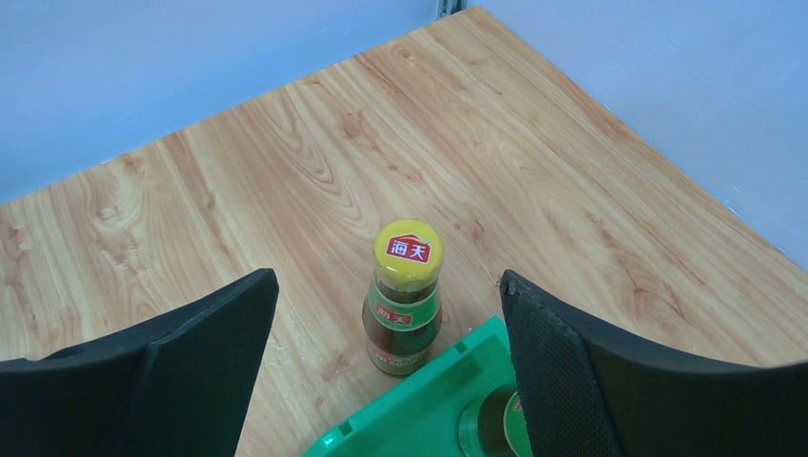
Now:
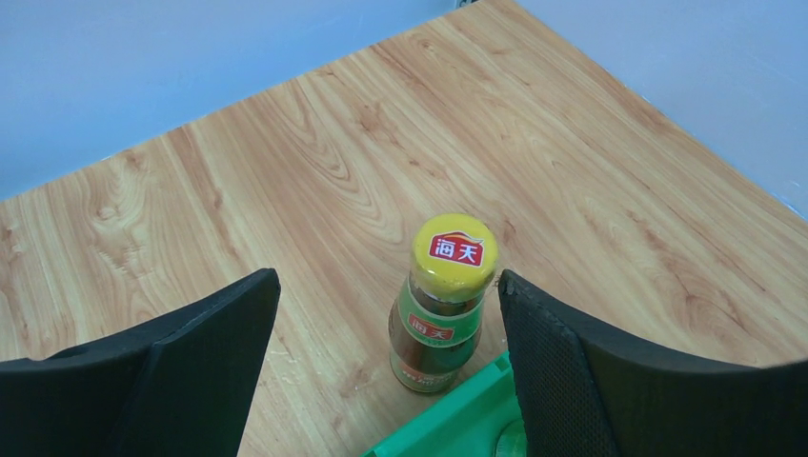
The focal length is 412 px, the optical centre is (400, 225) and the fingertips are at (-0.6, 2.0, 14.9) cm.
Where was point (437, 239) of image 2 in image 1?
[393, 240]
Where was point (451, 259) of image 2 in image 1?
[404, 257]
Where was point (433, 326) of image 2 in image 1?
[394, 312]
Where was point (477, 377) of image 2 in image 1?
[440, 358]
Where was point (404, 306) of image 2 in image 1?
[372, 296]
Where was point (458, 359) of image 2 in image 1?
[421, 342]
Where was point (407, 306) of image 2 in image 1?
[374, 296]
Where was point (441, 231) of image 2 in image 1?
[397, 234]
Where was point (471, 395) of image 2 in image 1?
[434, 373]
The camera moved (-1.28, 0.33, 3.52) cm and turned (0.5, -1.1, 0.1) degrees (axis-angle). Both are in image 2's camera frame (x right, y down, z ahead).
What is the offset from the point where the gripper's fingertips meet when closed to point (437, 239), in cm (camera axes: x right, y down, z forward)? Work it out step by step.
Match in image 1: (393, 240)
Lens distortion: small
Corrected for the turn = (393, 240) rotated by (-0.5, 1.1, -0.1) degrees = (401, 244)
Parallax in x = 401 - 437 = -36 px
Pixels from centre = 401 - 400 = 1 px
Depth = (focal length × move right - pixels from centre × move ahead) / parallax = (412 × (-1.28) - 1 × 3.52) / (-36) = (-527.36 - 3.52) / (-36) = -530.88 / (-36) = 14.7 cm
Right of the camera = (x - centre x) × depth / focal length = (437 - 400) × 14.7 / 412 = 1.3 cm
Down from the camera = (y - centre y) × depth / focal length = (239 - 225) × 14.7 / 412 = 0.5 cm
From the fingertips = (right, down, depth) - fingertips = (1.3, 0.5, 14.7) - (-0.6, 2.0, 14.9) = (1.9, -1.5, -0.2) cm
If I closed now, would that point be between the fingertips? maybe
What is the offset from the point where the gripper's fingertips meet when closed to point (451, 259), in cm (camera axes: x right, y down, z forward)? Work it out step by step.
Match in image 1: (404, 257)
Lens distortion: small
Corrected for the turn = (404, 257) rotated by (-0.5, 1.1, -0.1) degrees = (412, 261)
Parallax in x = 412 - 451 = -39 px
Pixels from centre = 412 - 400 = 12 px
Depth = (focal length × move right - pixels from centre × move ahead) / parallax = (412 × (-1.28) - 12 × 3.52) / (-39) = (-527.36 - 42.24) / (-39) = -569.6 / (-39) = 14.6 cm
Right of the camera = (x - centre x) × depth / focal length = (451 - 400) × 14.6 / 412 = 1.8 cm
Down from the camera = (y - centre y) × depth / focal length = (259 - 225) × 14.6 / 412 = 1.2 cm
From the fingertips = (right, down, depth) - fingertips = (1.8, 1.2, 14.6) - (-0.6, 2.0, 14.9) = (2.4, -0.8, -0.3) cm
If I closed now, would that point be between the fingertips? maybe
